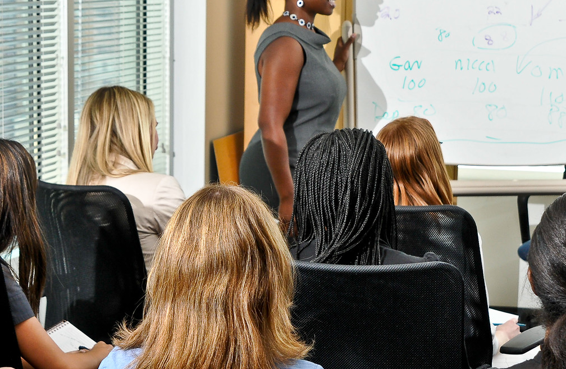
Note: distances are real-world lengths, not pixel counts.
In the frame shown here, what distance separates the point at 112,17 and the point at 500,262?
2413 millimetres

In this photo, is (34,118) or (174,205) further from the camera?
(34,118)

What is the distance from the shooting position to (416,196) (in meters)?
2.32

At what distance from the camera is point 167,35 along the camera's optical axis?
4.22 metres

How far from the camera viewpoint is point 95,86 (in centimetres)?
364

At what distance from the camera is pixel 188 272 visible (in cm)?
116

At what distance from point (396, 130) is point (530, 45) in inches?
49.1

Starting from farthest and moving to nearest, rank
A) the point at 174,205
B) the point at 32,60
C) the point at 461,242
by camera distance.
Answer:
the point at 32,60
the point at 174,205
the point at 461,242

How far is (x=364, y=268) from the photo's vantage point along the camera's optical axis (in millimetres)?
1486

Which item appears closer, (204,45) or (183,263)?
(183,263)

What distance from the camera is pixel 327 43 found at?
3582 mm

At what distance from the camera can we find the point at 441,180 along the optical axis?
2.37 metres

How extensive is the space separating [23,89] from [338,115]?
1.27 meters

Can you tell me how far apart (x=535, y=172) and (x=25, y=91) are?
7.36 feet

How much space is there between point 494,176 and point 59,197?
2603 millimetres

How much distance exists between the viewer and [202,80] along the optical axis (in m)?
4.22

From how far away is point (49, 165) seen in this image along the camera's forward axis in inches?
130

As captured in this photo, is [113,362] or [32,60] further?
[32,60]

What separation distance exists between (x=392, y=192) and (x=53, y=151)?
6.50ft

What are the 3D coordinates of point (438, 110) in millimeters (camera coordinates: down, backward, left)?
(-307, -3353, -648)

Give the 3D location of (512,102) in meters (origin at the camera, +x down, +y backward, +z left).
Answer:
(-0.34, -3.33, -0.95)

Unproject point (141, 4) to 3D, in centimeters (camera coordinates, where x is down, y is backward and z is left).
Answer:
(-92, -405, 72)

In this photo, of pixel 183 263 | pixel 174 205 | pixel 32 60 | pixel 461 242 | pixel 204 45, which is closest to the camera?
pixel 183 263
